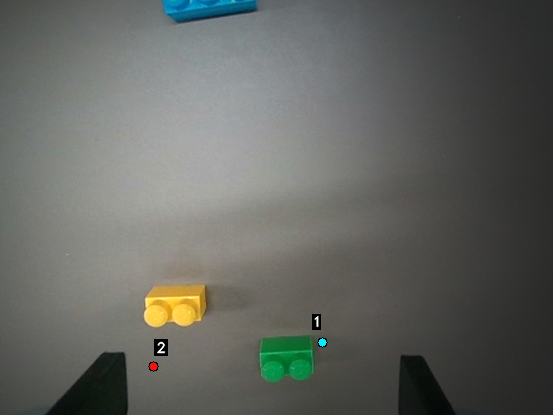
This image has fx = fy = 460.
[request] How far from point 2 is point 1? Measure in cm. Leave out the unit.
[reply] 21.7
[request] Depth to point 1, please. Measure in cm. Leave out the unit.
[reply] 59.0
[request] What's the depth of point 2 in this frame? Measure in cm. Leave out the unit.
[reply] 60.0
